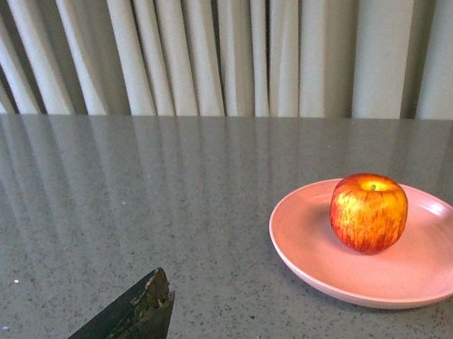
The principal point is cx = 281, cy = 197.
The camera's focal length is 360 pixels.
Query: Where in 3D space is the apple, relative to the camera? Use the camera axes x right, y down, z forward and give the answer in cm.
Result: (7.4, 0.4, 31.1)
